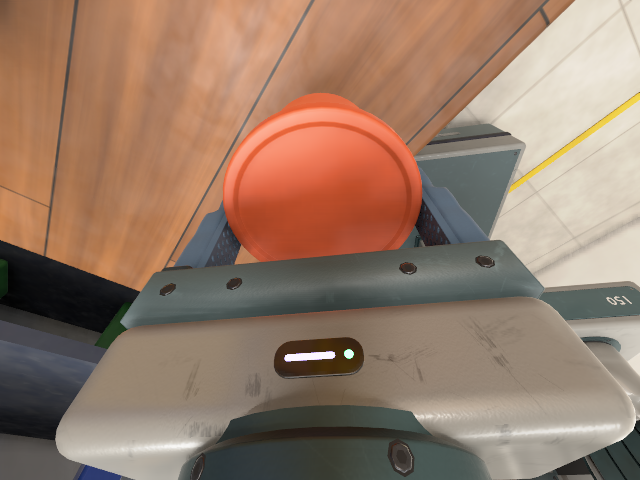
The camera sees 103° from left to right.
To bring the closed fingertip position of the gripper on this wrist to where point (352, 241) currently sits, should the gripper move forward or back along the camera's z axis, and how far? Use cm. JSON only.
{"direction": "back", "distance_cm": 2.6}

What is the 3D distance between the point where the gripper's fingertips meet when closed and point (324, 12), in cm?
14.8

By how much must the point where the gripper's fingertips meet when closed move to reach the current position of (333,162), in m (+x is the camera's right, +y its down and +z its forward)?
(0.004, -0.002, -0.053)

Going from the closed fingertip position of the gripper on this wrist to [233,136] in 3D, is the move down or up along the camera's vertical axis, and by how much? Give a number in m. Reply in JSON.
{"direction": "up", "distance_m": 0.072}

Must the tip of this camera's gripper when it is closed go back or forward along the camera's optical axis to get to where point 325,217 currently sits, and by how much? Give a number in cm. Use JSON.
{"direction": "back", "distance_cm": 3.6}

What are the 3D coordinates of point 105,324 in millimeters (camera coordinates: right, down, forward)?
(-886, 349, 1046)

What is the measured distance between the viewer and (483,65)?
21.7 centimetres

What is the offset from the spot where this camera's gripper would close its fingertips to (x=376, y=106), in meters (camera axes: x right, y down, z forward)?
(0.051, -0.093, 0.076)

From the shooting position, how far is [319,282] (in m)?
0.071

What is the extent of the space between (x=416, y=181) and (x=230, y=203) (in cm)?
8.5

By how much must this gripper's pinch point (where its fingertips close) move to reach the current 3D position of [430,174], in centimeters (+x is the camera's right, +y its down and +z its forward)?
(36.7, -18.7, 68.5)

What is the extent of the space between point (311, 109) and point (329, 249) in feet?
0.231

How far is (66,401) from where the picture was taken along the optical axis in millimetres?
621

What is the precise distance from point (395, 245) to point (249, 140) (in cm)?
8.7

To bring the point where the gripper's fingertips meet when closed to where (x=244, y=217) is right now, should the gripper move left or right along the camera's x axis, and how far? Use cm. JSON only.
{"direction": "left", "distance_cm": 3.9}

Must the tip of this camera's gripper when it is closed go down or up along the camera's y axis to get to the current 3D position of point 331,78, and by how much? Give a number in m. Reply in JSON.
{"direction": "up", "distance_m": 0.111}

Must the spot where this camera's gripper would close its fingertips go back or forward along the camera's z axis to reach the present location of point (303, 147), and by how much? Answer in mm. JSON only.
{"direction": "back", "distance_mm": 57}

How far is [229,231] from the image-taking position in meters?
0.128

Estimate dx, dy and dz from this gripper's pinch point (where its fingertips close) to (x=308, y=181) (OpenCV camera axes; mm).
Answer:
(-7, 5, -48)

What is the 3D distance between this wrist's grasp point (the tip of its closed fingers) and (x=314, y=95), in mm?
55
